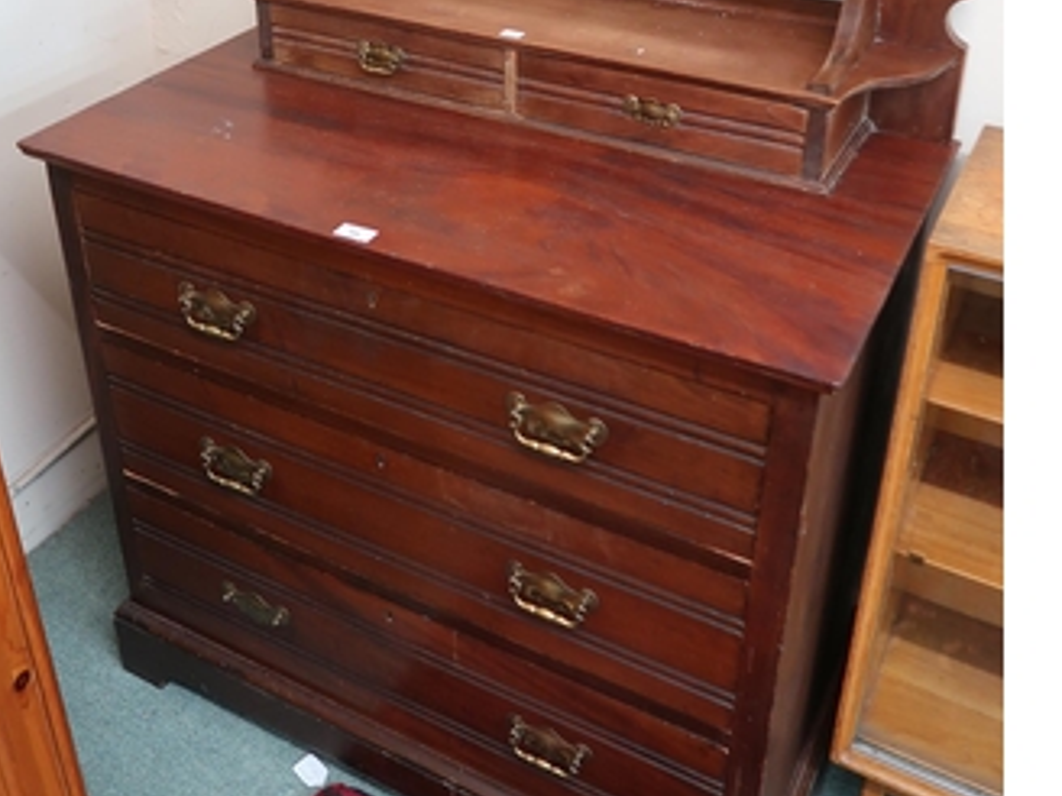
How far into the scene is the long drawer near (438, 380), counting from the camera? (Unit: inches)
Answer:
Roughly 71.8 in from the viewpoint.
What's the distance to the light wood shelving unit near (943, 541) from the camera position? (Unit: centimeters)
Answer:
Close to 189.7 cm.
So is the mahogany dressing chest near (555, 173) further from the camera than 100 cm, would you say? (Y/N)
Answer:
Y
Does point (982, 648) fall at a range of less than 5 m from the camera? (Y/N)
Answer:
Y
